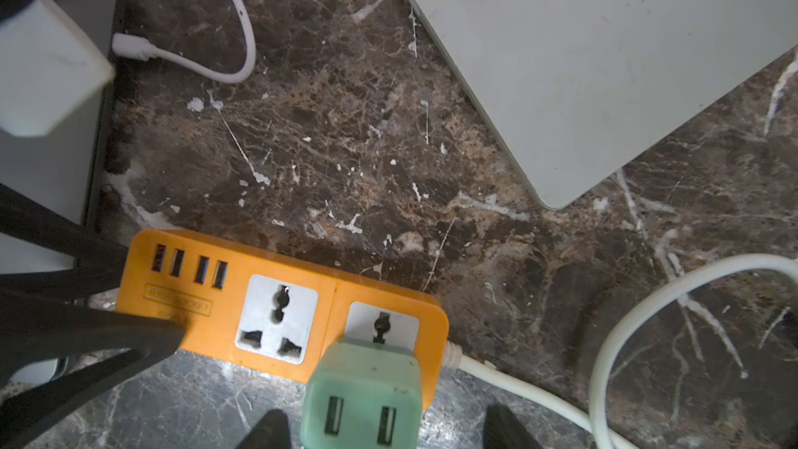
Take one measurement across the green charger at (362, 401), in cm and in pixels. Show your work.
Real size ≈ 4.1 cm
Edges: (305, 392), (421, 412)
Size in pixels = √((421 − 305)² + (412 − 392)²) = 118 px
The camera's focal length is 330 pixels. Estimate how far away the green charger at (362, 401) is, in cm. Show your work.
Distance = focal length × real size ÷ size in pixels = 330 × 4.1 ÷ 118 = 11.5 cm
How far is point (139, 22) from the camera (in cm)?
19.5
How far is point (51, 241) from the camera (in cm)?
13.9
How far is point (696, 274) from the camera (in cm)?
15.9
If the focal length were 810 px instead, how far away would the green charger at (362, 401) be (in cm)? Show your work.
Distance = focal length × real size ÷ size in pixels = 810 × 4.1 ÷ 118 = 28.1 cm
